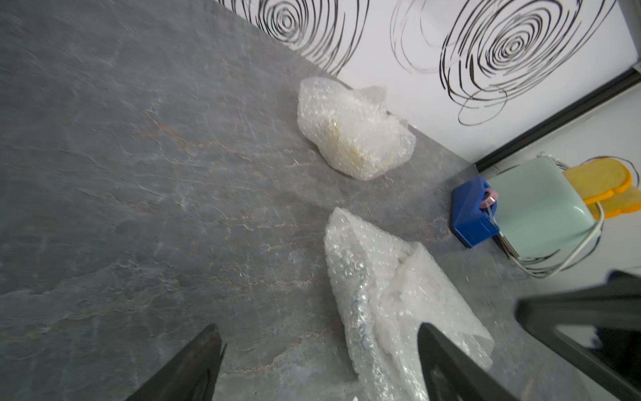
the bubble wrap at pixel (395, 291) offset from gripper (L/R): 70 millimetres to the right
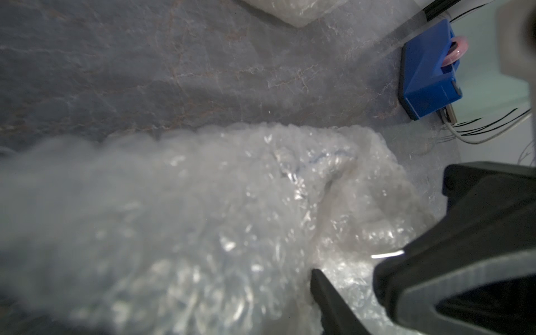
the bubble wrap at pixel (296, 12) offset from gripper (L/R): 20 millimetres to the right
